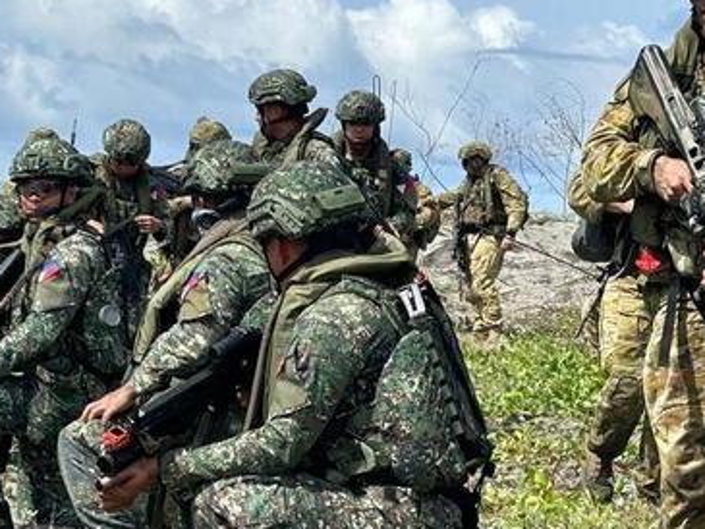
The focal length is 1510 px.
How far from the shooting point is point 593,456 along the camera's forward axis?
7099 millimetres

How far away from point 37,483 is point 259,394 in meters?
3.09

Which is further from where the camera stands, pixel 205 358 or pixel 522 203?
pixel 522 203

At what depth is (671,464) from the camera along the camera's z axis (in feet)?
15.3

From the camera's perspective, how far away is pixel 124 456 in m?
4.65

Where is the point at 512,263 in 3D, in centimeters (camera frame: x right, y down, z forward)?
(202, -1, 1905)

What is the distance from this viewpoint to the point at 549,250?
1959 cm

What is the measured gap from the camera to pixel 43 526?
7203mm

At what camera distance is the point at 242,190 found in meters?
6.16

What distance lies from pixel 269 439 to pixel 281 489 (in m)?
0.17

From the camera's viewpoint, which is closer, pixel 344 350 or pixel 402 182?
pixel 344 350

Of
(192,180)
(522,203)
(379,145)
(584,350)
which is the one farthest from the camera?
(522,203)

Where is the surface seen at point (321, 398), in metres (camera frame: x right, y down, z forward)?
(-0.09, 0.38, 4.28)

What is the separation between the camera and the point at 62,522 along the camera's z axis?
23.6 feet

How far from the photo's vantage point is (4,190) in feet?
48.4

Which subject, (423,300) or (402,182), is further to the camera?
(402,182)

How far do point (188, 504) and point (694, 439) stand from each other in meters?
1.57

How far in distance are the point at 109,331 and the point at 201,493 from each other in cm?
248

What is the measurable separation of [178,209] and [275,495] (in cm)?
568

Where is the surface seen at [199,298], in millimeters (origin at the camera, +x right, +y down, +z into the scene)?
(-535, 119, 5272)

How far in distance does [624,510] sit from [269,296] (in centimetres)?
224

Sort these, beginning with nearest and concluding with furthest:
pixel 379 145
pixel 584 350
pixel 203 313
pixel 203 313, pixel 379 145, pixel 584 350

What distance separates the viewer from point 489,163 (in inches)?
585
